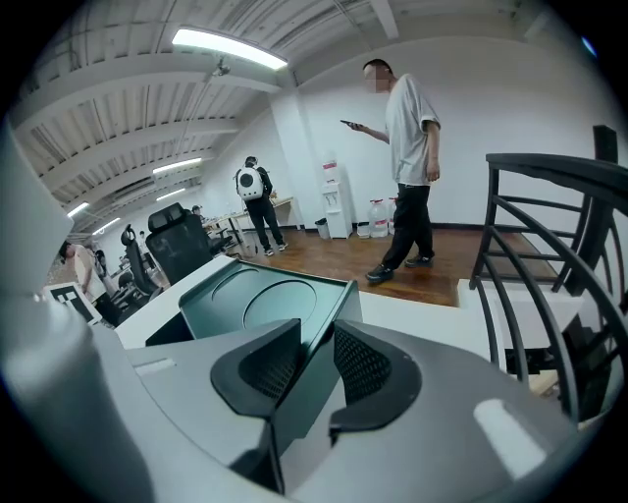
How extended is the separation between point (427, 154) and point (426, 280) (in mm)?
955

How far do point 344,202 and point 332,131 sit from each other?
1.135m

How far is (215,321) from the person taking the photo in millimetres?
134

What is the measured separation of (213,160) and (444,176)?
5534 mm

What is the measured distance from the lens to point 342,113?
1.675 m

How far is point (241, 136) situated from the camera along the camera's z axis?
2.700 m

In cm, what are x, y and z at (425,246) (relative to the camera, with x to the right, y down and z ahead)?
(96.3, -2.5, 111.8)

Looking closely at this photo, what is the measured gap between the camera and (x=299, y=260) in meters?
1.981

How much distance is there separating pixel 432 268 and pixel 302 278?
1476mm

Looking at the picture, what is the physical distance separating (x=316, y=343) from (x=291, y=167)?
2756 mm

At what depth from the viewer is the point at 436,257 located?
1.258m

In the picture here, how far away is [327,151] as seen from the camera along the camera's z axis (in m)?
1.800

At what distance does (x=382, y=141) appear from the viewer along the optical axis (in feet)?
5.375

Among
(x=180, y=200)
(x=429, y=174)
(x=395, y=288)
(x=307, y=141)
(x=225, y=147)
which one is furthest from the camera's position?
(x=180, y=200)

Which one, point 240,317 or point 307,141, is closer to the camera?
point 240,317

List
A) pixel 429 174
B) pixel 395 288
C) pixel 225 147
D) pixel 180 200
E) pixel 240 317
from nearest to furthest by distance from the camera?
pixel 240 317 → pixel 429 174 → pixel 395 288 → pixel 225 147 → pixel 180 200

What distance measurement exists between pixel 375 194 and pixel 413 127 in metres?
1.421

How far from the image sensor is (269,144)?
250.4 cm

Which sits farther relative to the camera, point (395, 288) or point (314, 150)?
point (314, 150)

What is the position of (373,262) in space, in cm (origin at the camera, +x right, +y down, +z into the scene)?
(62.8, 14.8, 152.6)

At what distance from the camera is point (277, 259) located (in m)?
2.166

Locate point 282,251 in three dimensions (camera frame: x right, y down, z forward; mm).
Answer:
(-541, 33, 2409)

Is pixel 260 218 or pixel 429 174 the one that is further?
pixel 260 218
